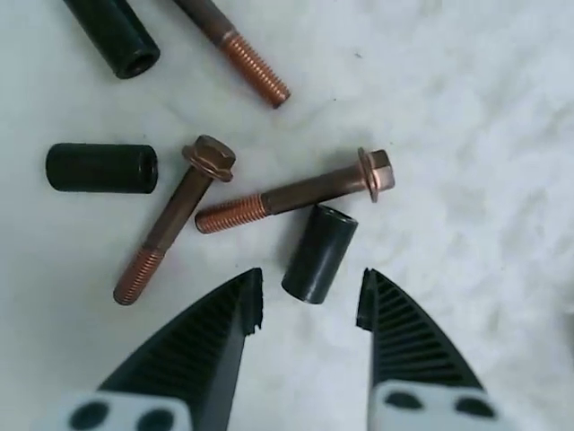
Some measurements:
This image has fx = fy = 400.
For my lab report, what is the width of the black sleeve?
About 1.6 cm
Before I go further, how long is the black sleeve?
About 3.5 cm
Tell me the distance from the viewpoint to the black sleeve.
About 14.2 cm
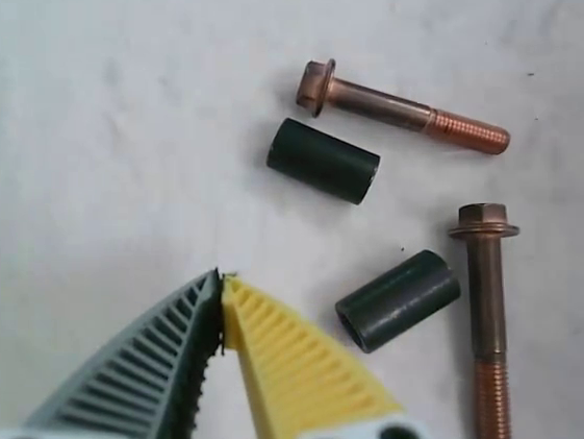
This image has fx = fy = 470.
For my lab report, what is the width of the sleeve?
About 1.7 cm
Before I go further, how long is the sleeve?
About 3.5 cm
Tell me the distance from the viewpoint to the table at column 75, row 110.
About 17.8 cm
